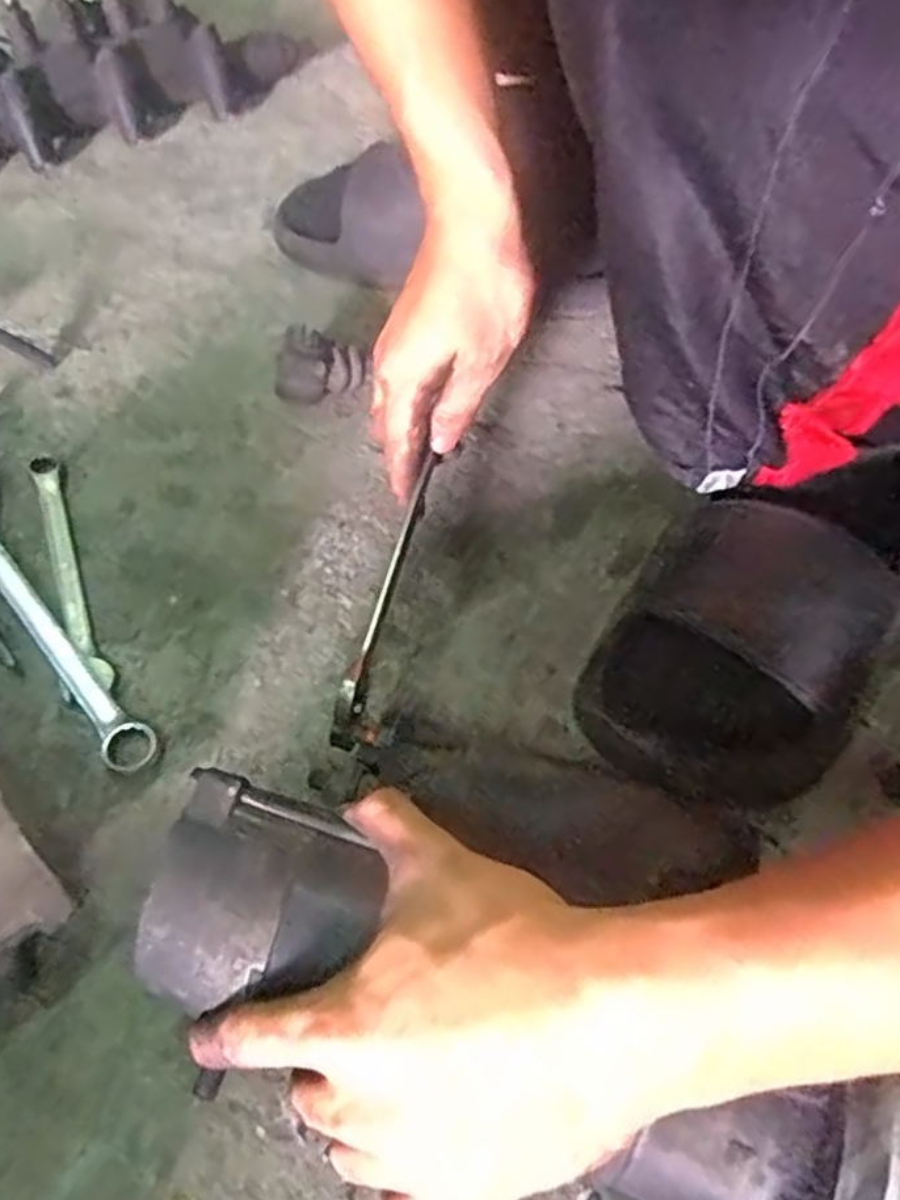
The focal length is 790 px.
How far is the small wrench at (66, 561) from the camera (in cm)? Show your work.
Edges: (40, 457), (103, 689)
Physical size parallel to the image plane ≈ 14.0 cm
Apparent size = √((103 − 40)² + (689 − 457)²) = 240 px
Depth = focal length × physical size / apparent size = 790 × 14.0 / 240 = 46.1 cm
